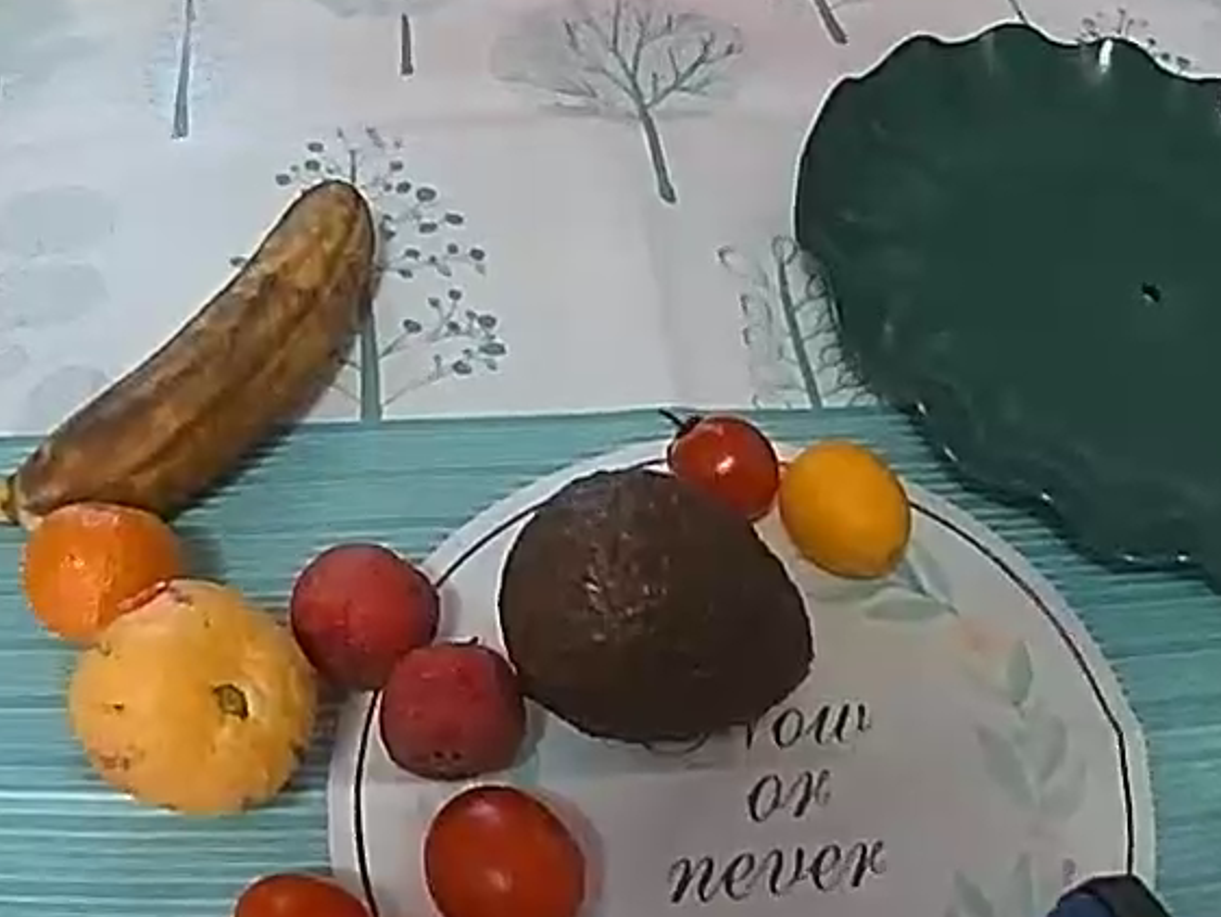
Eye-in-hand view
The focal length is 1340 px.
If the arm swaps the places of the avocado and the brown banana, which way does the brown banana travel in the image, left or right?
Right
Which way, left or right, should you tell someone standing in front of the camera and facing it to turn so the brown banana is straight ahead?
Right
